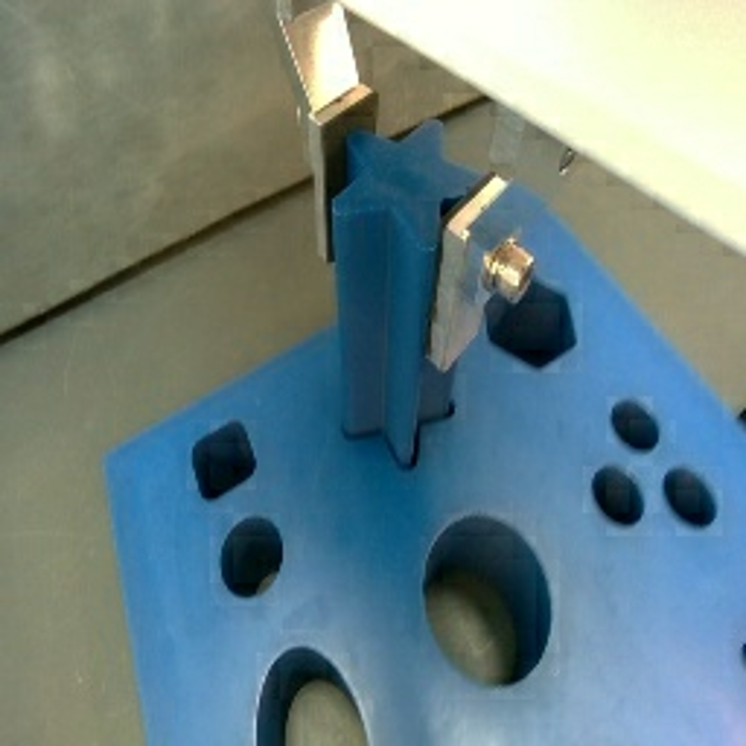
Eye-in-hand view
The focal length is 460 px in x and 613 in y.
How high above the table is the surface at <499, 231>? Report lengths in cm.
Its height is 13.7 cm.

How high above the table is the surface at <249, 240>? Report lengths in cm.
It's 0.0 cm up.

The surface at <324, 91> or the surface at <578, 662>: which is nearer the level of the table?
It's the surface at <578, 662>.

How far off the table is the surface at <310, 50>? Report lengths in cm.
It's 14.8 cm up.

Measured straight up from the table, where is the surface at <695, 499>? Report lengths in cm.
It's 4.3 cm up.

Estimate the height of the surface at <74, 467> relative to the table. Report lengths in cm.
It's 0.0 cm up.

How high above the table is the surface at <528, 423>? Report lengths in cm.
It's 5.1 cm up.

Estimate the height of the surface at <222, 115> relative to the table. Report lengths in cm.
It's 4.3 cm up.

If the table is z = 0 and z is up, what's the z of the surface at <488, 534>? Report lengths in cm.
It's 4.2 cm up.

